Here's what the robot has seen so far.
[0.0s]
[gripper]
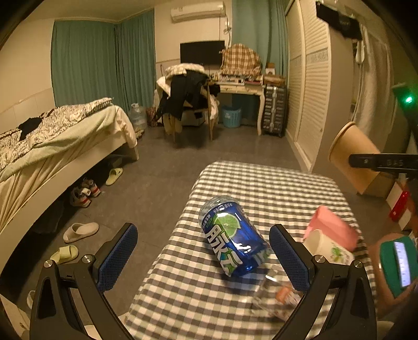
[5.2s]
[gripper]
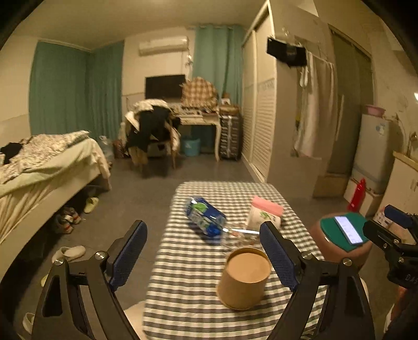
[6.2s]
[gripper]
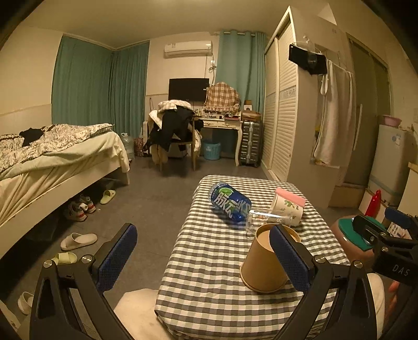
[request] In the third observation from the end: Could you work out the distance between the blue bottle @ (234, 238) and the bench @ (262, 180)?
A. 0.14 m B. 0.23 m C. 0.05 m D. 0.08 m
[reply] B
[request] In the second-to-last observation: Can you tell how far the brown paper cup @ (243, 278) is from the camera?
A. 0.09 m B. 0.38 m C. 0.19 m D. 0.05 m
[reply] C
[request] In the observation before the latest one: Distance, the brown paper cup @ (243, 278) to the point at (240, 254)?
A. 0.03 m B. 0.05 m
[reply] B
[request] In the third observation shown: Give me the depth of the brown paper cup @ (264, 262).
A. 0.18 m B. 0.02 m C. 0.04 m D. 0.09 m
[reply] A
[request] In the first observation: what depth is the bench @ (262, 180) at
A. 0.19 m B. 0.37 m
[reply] B
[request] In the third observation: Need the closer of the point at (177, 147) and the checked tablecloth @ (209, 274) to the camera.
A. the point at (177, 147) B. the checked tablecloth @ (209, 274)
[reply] B
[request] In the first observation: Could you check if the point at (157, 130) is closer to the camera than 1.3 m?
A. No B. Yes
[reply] A
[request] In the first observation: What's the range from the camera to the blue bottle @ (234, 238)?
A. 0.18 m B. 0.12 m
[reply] A
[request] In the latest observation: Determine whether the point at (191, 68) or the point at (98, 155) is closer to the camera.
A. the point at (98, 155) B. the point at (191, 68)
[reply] A
